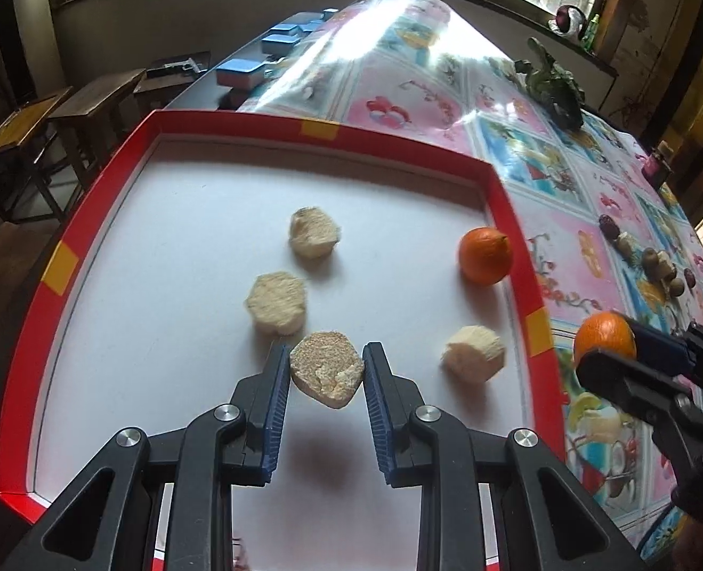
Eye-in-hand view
Q: What's the camera depth reading for the surface at [217, 229]? Answer in inches. Round it. Leave out the unit.
A: 7
Q: Of the surface at [409, 128] and the surface at [230, 272], which lies nearer to the camera?
A: surface at [230, 272]
Q: Out of the surface at [338, 88] and the surface at [93, 168], which is closer in?
A: surface at [338, 88]
Q: The surface at [482, 187] nearer to the lens than the surface at [125, 101]?
A: Yes.
